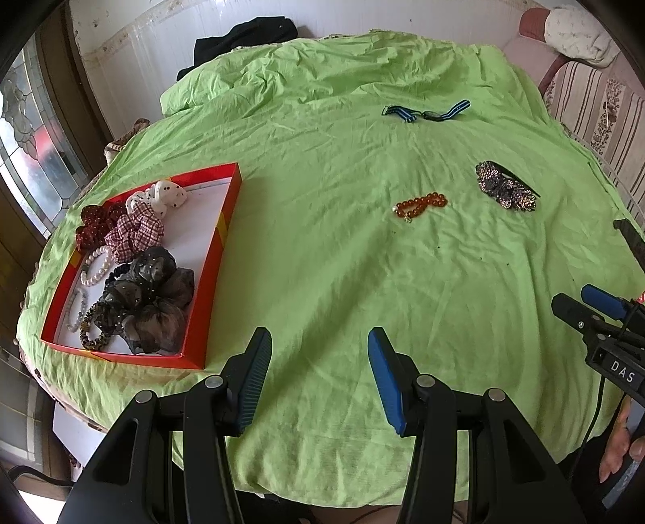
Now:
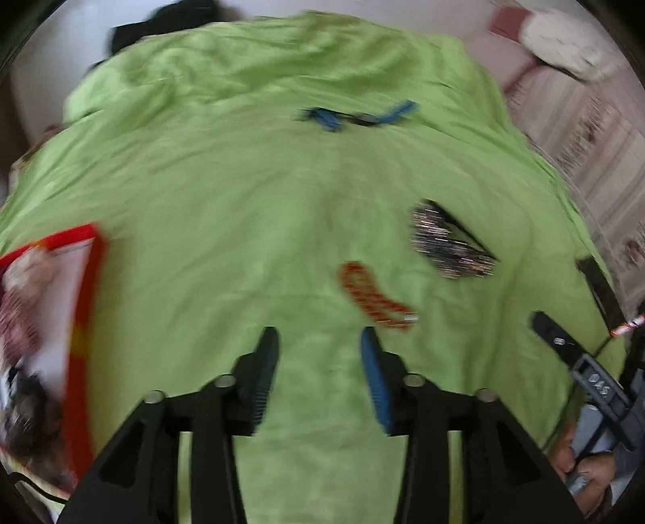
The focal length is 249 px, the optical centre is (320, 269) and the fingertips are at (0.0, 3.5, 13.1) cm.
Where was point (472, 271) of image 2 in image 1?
[522, 203]
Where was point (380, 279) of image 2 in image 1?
[459, 203]
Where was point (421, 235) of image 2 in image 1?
[483, 179]
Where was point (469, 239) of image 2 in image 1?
[518, 181]
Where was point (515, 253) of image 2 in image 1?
[554, 198]
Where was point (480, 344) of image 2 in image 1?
[535, 246]
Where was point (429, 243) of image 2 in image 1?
[489, 183]
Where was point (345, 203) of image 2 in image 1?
[429, 162]
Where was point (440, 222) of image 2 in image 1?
[496, 170]
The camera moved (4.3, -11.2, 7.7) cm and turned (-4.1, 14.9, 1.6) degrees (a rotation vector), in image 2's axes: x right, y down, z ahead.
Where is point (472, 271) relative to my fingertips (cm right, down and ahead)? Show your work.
Same point in image 1: (522, 203)
Lens distortion: too large to triangulate
Estimated depth ≈ 21.1 cm
Right of the camera ≈ 14.9 cm
Down from the camera ≈ 0.2 cm
Offset = (right, down, depth) - fingertips = (14.9, 0.2, 21.1) - (0.0, 3.5, 13.1) = (14.9, -3.3, 8.0) cm
Between the fingers? no
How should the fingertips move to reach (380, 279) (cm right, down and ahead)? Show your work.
Same point in image 1: (459, 203)
Lens distortion: too large to triangulate
Estimated depth ≈ 21.0 cm
Right of the camera = (x - centre x) * depth / focal length = (380 - 320) * 21.0 / 249 = 5.1 cm
Down from the camera = (y - centre y) * depth / focal length = (279 - 269) * 21.0 / 249 = 0.8 cm
Offset = (right, down, depth) - fingertips = (5.1, 0.8, 21.0) - (0.0, 3.5, 13.1) = (5.1, -2.7, 7.9) cm
Between the fingers? no
